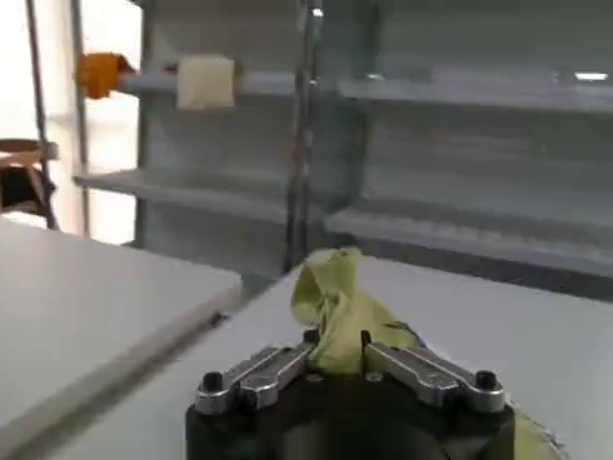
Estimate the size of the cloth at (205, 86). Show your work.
Real size ≈ 14.6 cm
Opposite edges: (205, 55), (205, 108)
Apparent size = 108 - 55 = 53 px
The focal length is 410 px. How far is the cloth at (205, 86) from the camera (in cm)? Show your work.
Distance from the camera = focal length * real size / apparent size = 410 * 14.6 / 53 = 112.9 cm
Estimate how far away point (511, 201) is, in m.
1.295
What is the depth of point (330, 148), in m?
1.165
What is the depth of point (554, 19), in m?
1.184
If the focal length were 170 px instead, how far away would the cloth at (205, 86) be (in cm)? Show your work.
Distance from the camera = focal length * real size / apparent size = 170 * 14.6 / 53 = 46.8 cm
